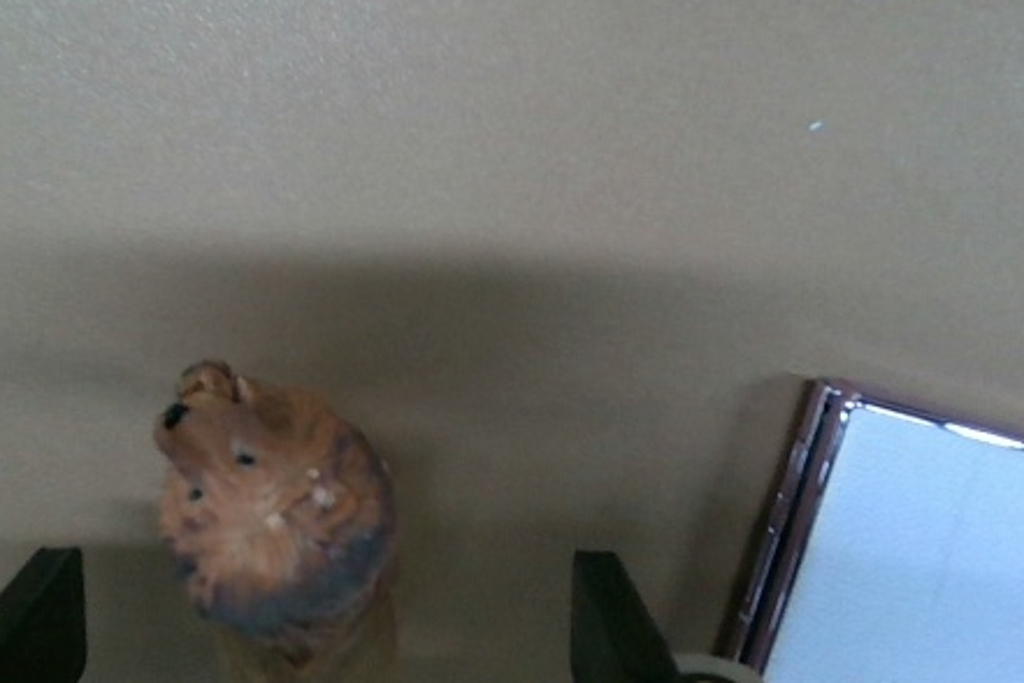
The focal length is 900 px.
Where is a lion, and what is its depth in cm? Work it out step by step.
Pixel: (284, 530)
Edges: (181, 580), (394, 566)
Apparent size = sqrt((394 - 181)**2 + (580 - 566)**2) = 213 px
Actual size ~ 3.0 cm
Distance from the camera = focal length * actual size / apparent size = 900 * 3.0 / 213 = 12.7 cm
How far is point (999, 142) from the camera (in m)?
0.192
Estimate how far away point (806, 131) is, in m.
0.189
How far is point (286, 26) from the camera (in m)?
0.180
